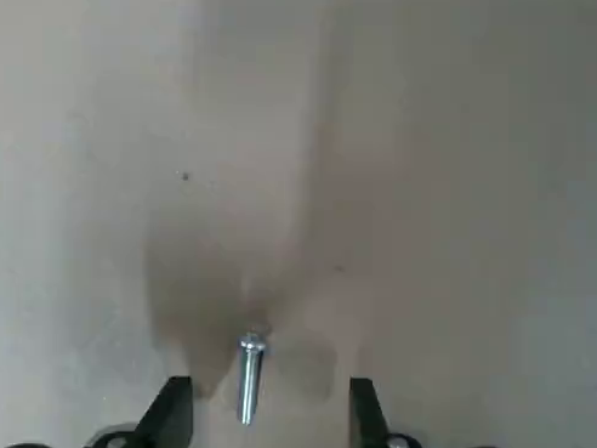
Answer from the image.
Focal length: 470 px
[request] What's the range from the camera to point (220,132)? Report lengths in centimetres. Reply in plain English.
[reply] The estimated depth of point (220,132) from the camera is 14.6 cm.
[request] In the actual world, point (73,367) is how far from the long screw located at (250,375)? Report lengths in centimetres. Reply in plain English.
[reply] Point (73,367) and the long screw located at (250,375) are 6.2 cm apart.
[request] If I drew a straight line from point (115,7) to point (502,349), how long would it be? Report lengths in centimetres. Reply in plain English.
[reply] Point (115,7) and point (502,349) sit about 16.5 cm from each other.
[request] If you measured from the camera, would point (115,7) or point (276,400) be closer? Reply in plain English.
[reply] Of point (115,7) and point (276,400), the one in front from the camera's view is point (115,7).
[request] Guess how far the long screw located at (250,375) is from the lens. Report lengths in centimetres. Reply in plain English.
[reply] The long screw located at (250,375) appears at a camera distance of 15.9 cm.
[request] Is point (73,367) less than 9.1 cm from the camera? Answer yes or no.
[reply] No
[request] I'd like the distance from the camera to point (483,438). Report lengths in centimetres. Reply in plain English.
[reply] Point (483,438) appears at a camera distance of 16.7 cm.
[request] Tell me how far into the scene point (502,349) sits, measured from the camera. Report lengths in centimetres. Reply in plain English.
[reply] The camera sees point (502,349) at a depth of 16.0 cm.
